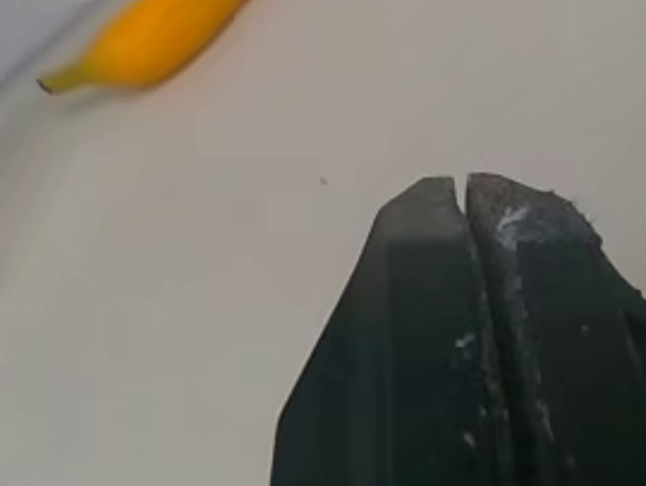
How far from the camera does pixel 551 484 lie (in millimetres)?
59

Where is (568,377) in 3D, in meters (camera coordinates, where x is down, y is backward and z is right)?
(0.009, -0.063, 0.016)

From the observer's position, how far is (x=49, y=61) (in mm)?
526

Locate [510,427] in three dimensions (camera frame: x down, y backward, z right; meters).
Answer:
(0.012, -0.063, 0.012)

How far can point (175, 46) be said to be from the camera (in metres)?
0.446

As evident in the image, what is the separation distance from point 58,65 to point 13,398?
8.50 inches

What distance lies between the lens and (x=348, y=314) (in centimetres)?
7.6

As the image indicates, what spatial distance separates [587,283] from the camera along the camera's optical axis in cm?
7.0

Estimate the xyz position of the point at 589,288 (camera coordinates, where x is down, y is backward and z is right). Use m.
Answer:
(0.003, -0.070, 0.020)

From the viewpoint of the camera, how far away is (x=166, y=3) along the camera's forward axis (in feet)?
1.463

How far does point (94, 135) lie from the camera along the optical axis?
1.503ft

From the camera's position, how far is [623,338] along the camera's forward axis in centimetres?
6.6

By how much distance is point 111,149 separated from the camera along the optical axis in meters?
0.445
